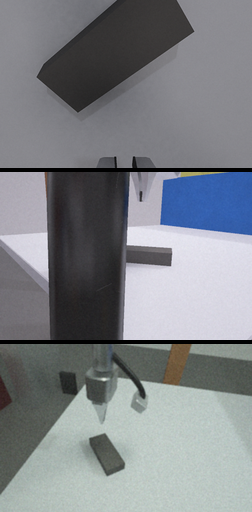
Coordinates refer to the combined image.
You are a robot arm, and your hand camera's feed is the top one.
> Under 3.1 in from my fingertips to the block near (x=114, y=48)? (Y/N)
N
